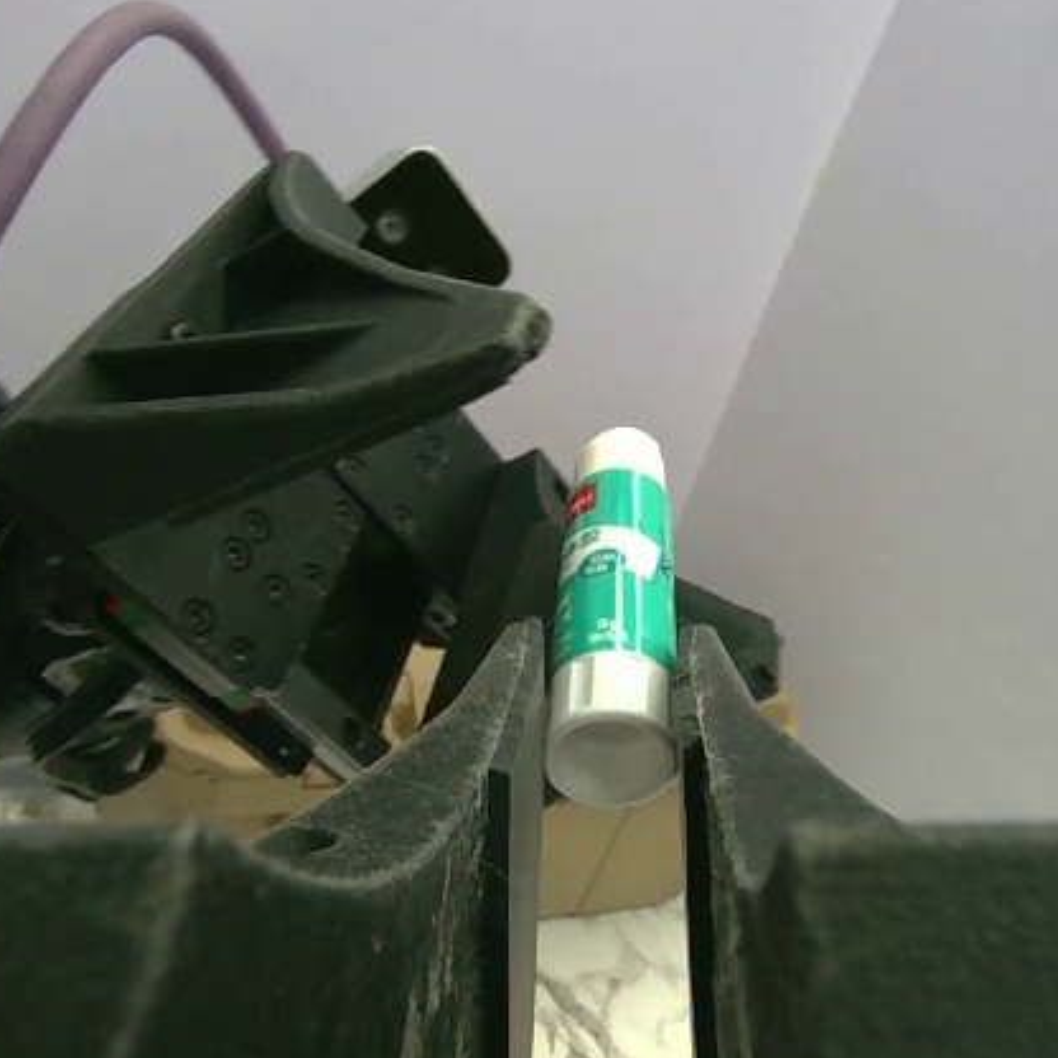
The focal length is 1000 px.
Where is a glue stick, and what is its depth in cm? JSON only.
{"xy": [609, 756], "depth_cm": 13.7}
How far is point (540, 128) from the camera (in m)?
0.693
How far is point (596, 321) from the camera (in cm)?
79.7
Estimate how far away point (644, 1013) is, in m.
0.691
